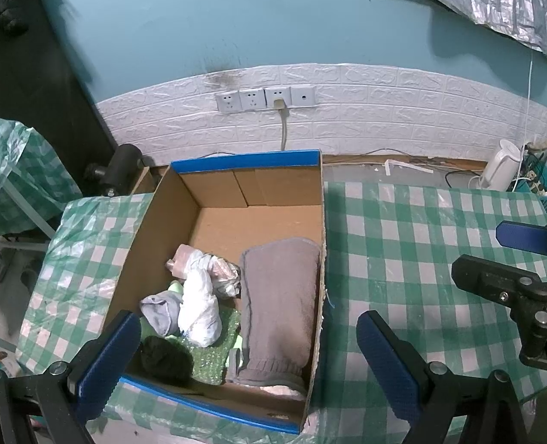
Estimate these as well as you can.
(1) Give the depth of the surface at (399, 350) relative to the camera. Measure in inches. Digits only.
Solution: 3
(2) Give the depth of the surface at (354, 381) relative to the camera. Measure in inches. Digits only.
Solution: 10
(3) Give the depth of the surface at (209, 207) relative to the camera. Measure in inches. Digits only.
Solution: 18
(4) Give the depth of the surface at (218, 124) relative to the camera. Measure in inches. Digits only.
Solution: 36
